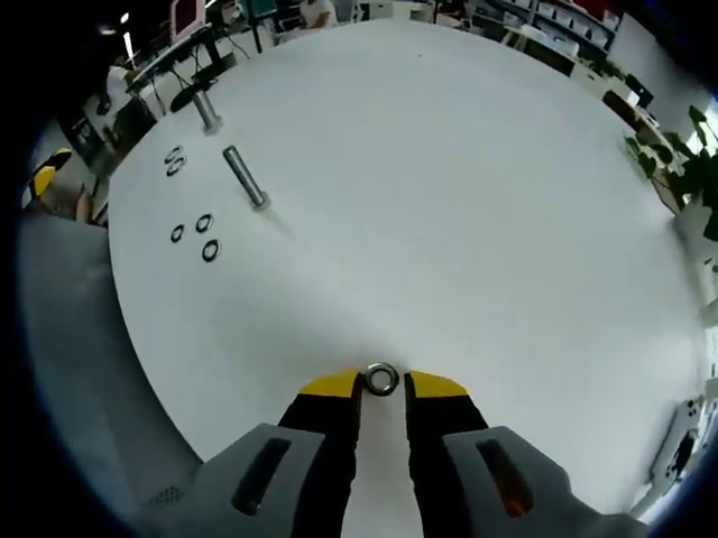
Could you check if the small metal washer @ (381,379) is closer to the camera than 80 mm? no
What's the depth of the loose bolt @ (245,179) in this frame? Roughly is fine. ~141 mm
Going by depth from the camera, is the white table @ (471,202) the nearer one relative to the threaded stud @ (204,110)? yes
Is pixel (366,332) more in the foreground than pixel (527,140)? yes
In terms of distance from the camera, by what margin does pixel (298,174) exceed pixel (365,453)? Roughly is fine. ~76 mm
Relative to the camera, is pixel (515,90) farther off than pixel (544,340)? yes
